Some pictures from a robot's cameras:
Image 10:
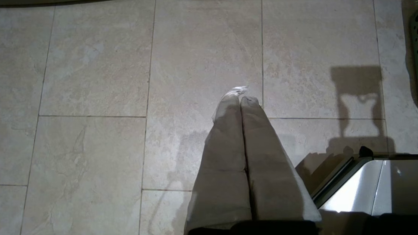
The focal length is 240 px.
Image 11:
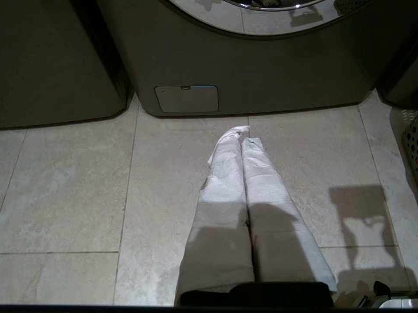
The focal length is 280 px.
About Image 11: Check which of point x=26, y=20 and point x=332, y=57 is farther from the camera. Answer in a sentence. I think point x=332, y=57.
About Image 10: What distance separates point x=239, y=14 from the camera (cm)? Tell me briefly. Roughly 74.0 centimetres from the viewpoint.
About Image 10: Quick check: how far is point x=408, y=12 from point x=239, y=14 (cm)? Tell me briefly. Somewhere around 50.2 centimetres.
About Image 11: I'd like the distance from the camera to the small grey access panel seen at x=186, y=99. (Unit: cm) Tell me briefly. Depth: 75.7 centimetres.
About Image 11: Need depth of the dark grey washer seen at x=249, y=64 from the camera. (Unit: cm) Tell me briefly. 65.1 centimetres, roughly.
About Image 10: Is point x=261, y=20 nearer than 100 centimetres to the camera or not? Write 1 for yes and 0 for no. 1
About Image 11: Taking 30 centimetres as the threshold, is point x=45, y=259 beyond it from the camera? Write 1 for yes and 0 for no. 1
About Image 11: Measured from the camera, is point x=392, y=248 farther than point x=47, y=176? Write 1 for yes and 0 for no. 0
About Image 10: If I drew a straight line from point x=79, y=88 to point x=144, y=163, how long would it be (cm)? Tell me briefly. Approximately 30.9 centimetres.
